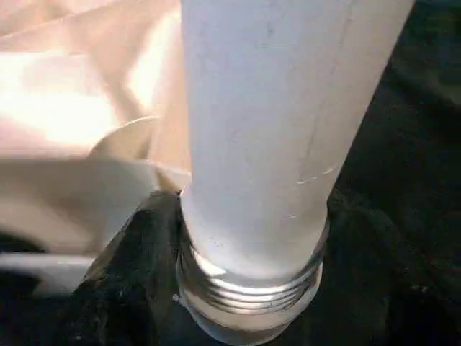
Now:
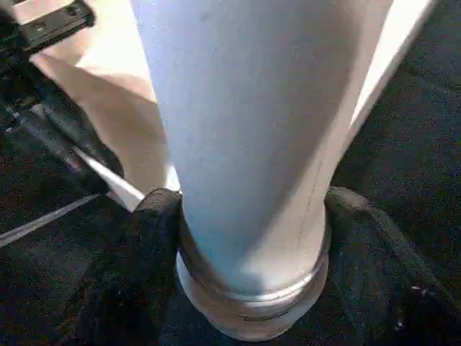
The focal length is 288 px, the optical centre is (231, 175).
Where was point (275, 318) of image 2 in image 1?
moved
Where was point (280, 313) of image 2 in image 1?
moved
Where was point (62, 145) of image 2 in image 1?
out of view
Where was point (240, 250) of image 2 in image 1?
moved
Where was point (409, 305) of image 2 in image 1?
on the gripper
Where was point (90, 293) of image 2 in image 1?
on the gripper
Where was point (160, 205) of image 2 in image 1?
on the gripper
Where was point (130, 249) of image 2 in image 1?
on the gripper
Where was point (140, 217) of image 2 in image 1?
on the gripper
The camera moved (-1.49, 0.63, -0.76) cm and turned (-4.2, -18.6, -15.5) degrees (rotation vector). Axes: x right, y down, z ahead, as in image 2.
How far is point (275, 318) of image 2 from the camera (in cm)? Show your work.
Match in image 1: it moved, so can't triangulate
Depth: about 8.0 cm
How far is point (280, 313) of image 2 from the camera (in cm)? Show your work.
Match in image 1: it moved, so can't triangulate
Depth: about 7.9 cm
